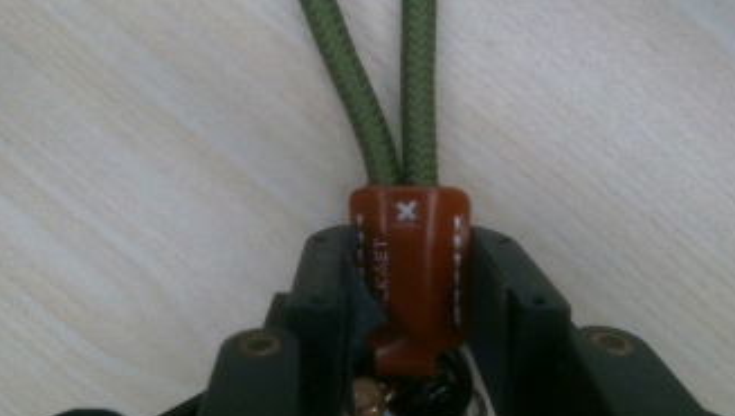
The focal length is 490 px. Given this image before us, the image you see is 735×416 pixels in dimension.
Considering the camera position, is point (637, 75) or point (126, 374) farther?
point (126, 374)

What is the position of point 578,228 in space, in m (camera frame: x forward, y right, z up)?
(0.104, 0.045, -0.004)

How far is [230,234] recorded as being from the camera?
0.375 feet

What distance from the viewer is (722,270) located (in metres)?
0.101

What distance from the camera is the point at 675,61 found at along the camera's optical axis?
97mm

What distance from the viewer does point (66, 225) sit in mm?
120

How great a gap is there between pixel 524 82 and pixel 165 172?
82 mm

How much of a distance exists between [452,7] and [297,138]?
1.66 inches

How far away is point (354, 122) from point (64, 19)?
0.073m

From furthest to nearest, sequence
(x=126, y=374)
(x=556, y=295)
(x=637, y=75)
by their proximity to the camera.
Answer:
(x=126, y=374)
(x=637, y=75)
(x=556, y=295)

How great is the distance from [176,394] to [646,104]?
0.128 meters

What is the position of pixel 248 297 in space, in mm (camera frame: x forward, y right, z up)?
(116, -29, -22)

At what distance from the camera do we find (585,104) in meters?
0.100

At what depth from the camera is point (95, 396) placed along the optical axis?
4.96 inches

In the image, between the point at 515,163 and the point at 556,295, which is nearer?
the point at 556,295

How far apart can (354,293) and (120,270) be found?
6.9cm

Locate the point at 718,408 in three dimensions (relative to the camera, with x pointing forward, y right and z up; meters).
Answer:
(0.105, 0.077, -0.044)

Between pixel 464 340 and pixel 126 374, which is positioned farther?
pixel 126 374

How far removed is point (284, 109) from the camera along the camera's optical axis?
10.9 centimetres

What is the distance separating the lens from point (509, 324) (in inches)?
2.84

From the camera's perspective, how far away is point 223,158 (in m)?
0.112

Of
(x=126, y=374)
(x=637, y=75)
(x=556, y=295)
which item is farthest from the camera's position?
(x=126, y=374)

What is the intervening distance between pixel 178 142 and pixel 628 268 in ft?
0.339
